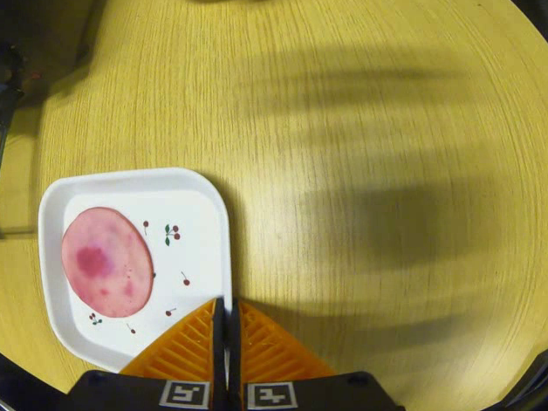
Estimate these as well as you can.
What is the depth value of the white square plate located at x=202, y=219? Answer: Approx. 0.152 m
What's the depth to the round wooden table located at x=367, y=132? Answer: Approx. 0.135 m
Depth of the surface at x=395, y=282 from the viewer? Answer: Approx. 0.130 m
The pink food slice located at x=106, y=263 — depth? Answer: Approx. 0.155 m
need distance the round wooden table located at x=367, y=132 to the white square plate located at x=202, y=219 Answer: Approx. 0.104 m
Does the gap between the lens and the surface at x=270, y=241 exceed 0.3 m? Answer: No
What depth would a depth sensor at the camera report for the surface at x=167, y=44? Answer: Approx. 0.162 m
How far away does the surface at x=128, y=160 sit from the point where this was shot? Answer: Approx. 0.157 m
